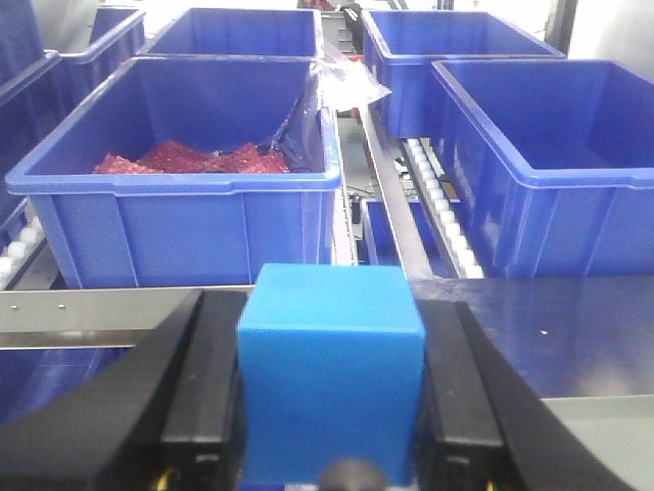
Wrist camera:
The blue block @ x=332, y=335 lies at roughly nine centimetres from the camera.
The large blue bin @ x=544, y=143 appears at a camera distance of one hundred centimetres.
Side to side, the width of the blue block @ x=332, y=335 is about three centimetres.
